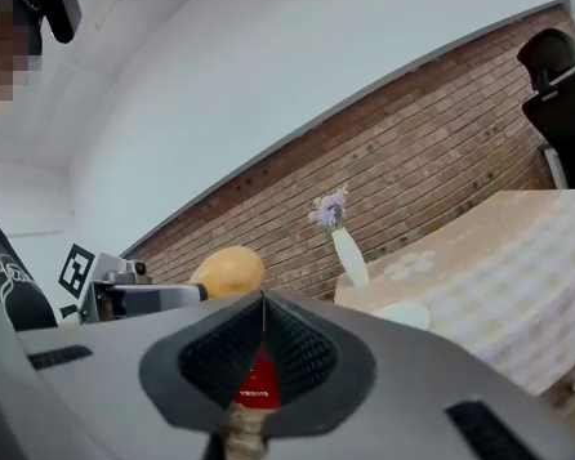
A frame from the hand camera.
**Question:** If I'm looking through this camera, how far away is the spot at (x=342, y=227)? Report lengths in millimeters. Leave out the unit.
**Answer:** 670

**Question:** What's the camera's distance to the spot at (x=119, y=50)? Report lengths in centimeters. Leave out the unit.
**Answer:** 91.6

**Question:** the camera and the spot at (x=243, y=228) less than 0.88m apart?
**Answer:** No.

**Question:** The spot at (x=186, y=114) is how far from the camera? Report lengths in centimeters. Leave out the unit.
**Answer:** 97.7

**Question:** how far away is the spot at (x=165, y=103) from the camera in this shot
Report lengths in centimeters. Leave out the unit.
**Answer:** 101.1

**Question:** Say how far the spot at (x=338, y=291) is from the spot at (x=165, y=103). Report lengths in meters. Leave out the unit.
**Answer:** 1.532

